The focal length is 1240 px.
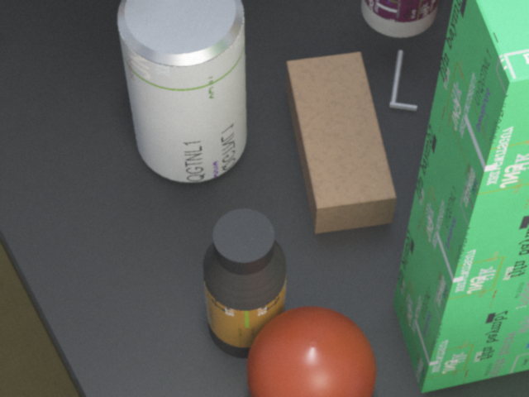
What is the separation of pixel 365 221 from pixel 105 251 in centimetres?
15.0

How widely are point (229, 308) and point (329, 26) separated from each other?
0.243 metres

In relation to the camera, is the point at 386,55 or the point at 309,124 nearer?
the point at 309,124

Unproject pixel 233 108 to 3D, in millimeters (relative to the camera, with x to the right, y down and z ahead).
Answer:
(-17, -50, 691)

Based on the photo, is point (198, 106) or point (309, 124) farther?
point (309, 124)

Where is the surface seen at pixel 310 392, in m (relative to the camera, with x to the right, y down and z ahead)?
(0.022, 0.094, 0.607)

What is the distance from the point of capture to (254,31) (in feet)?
2.609

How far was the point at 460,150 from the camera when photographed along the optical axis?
1.647 feet

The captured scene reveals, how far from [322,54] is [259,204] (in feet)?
0.385

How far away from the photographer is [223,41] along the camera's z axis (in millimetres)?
639

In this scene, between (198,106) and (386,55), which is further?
(386,55)

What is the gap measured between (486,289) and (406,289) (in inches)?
3.46

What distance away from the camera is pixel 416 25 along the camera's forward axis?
0.785 meters

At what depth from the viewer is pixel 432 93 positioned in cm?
77.0

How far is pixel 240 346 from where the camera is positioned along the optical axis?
665 millimetres

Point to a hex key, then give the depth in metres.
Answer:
(396, 86), 0.769 metres

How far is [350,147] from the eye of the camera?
0.714 m

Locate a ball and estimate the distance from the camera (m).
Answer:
[311,356], 0.608 m

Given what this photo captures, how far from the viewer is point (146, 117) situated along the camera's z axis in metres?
0.687
